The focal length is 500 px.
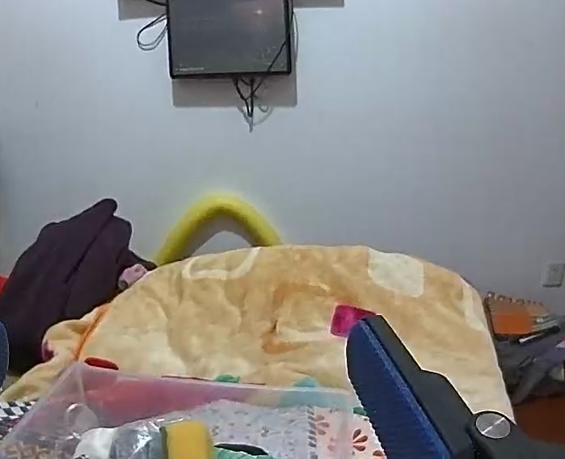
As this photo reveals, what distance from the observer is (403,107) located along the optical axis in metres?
1.609

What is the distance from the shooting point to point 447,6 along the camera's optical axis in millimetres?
1501

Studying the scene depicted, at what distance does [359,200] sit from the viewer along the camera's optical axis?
171.2 cm

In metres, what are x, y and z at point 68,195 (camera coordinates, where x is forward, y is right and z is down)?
(1.751, -0.798, -0.125)

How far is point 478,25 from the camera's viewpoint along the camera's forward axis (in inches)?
59.58

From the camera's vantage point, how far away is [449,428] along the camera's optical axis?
8.9cm

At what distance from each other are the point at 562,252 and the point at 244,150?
1292 mm

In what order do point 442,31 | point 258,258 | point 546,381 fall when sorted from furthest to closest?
point 442,31, point 546,381, point 258,258

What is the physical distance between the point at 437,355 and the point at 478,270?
107.2 cm

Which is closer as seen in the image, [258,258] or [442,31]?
[258,258]

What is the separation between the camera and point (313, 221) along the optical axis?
1741 mm

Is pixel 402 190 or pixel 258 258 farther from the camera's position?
pixel 402 190

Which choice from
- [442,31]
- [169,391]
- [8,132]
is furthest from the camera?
[8,132]

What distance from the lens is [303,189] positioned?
5.610 ft

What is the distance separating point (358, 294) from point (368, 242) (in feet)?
2.801

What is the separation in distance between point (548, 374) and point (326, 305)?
99.2 centimetres

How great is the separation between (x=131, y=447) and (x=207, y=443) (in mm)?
56

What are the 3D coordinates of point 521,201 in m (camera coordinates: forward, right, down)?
(1.685, 0.886, -0.085)

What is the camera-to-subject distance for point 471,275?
1.777 m

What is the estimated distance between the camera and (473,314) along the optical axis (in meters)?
0.904

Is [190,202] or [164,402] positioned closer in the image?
[164,402]

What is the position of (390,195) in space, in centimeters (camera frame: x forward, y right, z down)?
(170.1, 37.7, -11.0)

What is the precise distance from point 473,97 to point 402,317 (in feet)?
3.347
